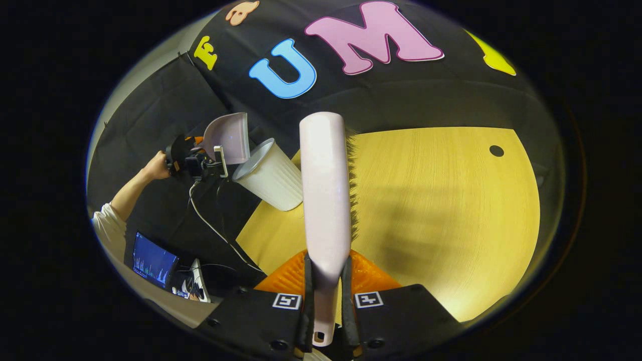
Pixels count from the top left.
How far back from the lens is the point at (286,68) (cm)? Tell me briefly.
It's about 48.5 cm away.
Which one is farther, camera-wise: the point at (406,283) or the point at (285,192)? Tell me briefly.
The point at (285,192) is further.
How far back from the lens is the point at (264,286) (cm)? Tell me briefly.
I'd estimate 7.5 cm.
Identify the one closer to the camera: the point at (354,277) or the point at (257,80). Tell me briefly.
The point at (354,277) is nearer the lens.
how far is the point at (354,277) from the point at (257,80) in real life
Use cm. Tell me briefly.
My estimate is 87.3 cm.
